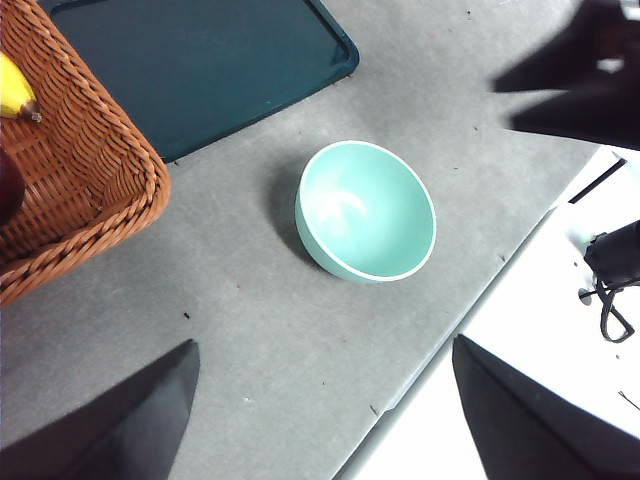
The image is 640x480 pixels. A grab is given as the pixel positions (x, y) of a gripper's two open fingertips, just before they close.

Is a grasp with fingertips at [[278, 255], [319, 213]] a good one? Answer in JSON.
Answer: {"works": true}

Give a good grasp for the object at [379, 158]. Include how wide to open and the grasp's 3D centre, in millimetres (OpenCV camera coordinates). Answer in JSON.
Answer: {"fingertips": [[360, 224], [412, 284]], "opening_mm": 66, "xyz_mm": [49, 12, 379]}

